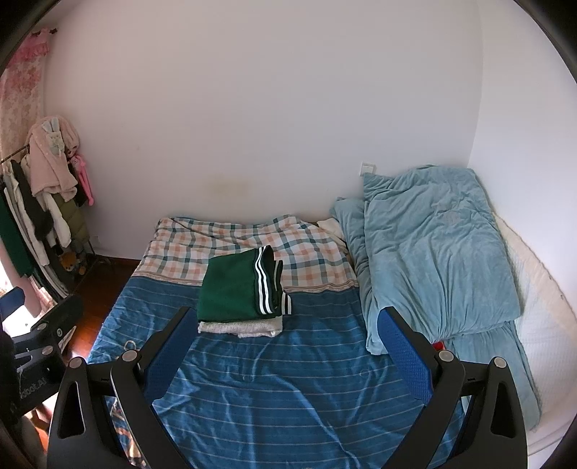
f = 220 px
From this vantage point, how far off is the surface at (x=209, y=388)?
A) 13.7 in
B) 8.3 in
C) 5.0 in
D) 22.6 in
Answer: D
From this vantage point, how far off is the garment seen at (x=231, y=289)?
A) 232.0 in
B) 117.4 in
C) 59.4 in
D) 30.0 in
Answer: D
From this vantage point, how far off is the towel seen at (x=240, y=327)?
A) 28.1 in
B) 13.6 in
C) 58.3 in
Answer: A
From this vantage point, how far off is the surface at (x=351, y=173)?
A) 91.1 in
B) 42.7 in
Answer: B
From this vantage point, how far off is the surface at (x=115, y=272)?
A) 117.4 in
B) 13.4 in
C) 56.9 in
D) 27.6 in
Answer: C
From this vantage point, how far off is the surface at (x=329, y=266)?
A) 18.2 in
B) 38.6 in
Answer: B
Which has the larger distance to the camera, the surface at (x=264, y=111) or the surface at (x=276, y=219)?
A) the surface at (x=276, y=219)
B) the surface at (x=264, y=111)
Answer: A
